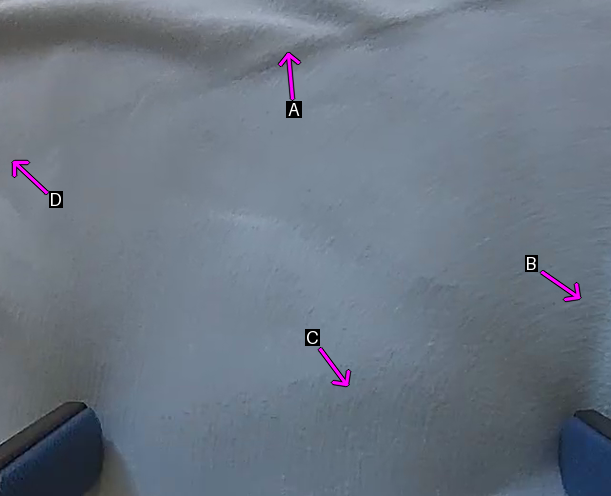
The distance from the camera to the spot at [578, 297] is 0.146 m.
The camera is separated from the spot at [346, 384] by 0.143 m.
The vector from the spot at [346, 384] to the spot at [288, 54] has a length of 0.085 m.
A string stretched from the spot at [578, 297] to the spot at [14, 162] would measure 0.139 m.
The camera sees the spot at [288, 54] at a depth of 0.177 m.
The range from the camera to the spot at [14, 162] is 0.171 m.
